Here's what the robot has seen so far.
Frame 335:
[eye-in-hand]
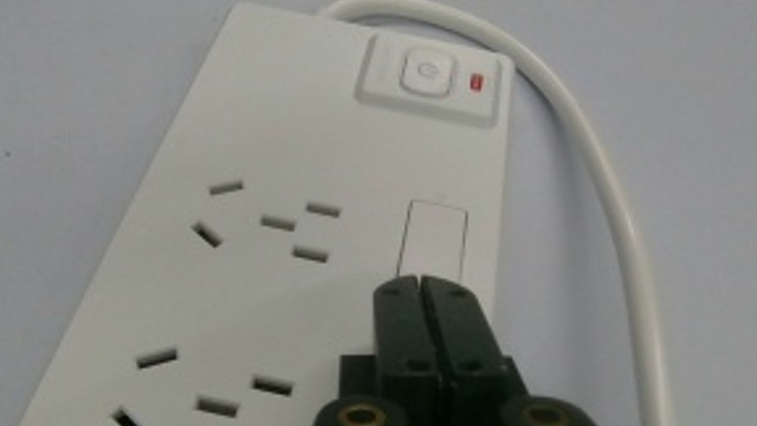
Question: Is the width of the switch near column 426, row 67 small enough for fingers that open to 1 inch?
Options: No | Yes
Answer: Yes

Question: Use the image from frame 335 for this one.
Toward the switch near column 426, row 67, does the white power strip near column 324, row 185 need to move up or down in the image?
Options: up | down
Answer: up

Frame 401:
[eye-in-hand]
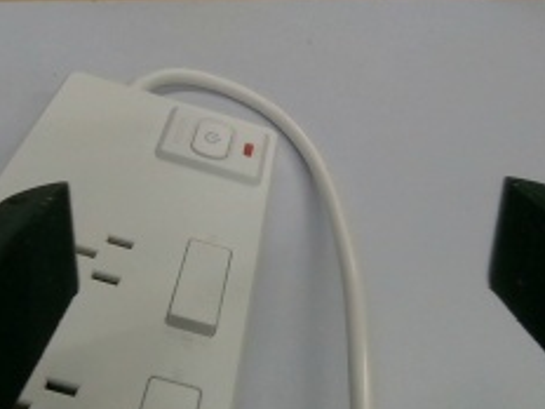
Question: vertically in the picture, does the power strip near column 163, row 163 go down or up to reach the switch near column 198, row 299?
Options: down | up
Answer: down

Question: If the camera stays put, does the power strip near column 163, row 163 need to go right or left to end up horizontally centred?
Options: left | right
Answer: right

